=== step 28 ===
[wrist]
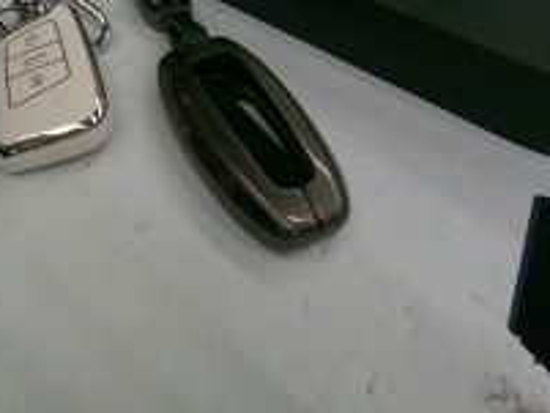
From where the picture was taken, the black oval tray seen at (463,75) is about 8.3 inches away.
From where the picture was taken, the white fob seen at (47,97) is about 7.5 inches away.
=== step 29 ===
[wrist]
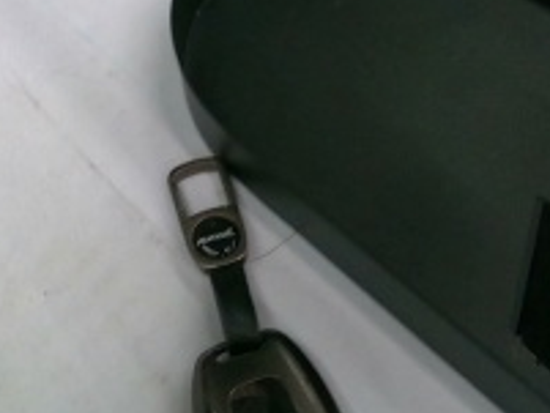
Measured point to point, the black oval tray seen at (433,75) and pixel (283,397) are 5.2 inches apart.
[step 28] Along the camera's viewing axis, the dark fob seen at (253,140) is 7.4 inches out.
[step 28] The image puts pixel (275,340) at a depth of 6.5 inches.
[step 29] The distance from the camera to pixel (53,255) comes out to 7.7 inches.
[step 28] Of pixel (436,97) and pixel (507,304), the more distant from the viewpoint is pixel (436,97).
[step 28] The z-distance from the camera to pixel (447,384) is 6.4 inches.
